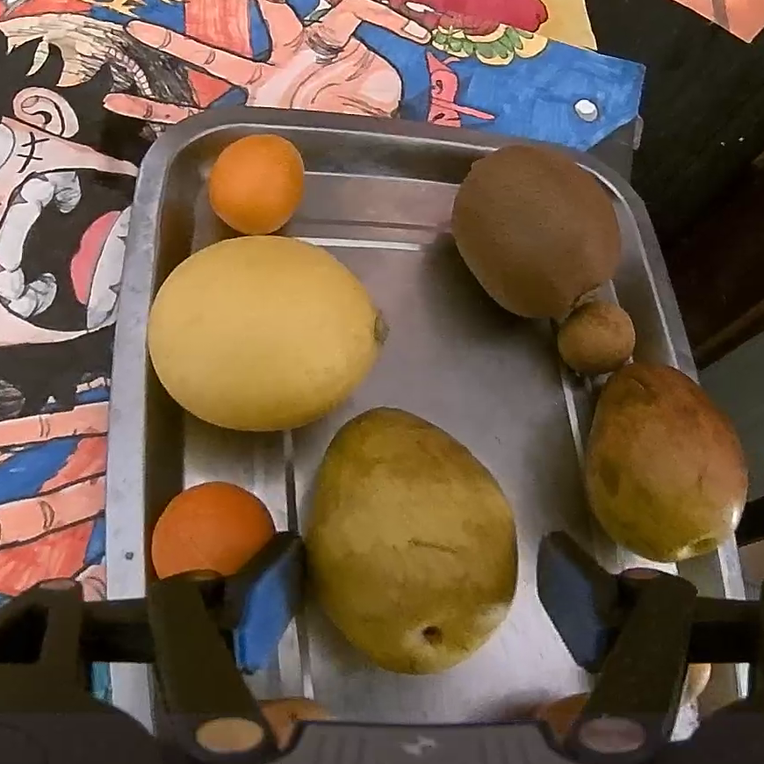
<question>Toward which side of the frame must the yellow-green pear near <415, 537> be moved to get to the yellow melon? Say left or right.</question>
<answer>left</answer>
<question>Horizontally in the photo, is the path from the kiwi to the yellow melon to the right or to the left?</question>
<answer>left</answer>
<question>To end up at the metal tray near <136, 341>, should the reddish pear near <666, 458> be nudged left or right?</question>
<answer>left</answer>
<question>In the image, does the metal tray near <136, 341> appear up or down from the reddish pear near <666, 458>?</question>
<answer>up</answer>
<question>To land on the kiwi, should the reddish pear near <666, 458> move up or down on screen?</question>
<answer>up</answer>
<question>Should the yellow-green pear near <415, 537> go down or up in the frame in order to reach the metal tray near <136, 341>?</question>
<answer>up</answer>
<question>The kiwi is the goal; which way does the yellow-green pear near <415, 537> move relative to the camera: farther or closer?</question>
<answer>farther</answer>
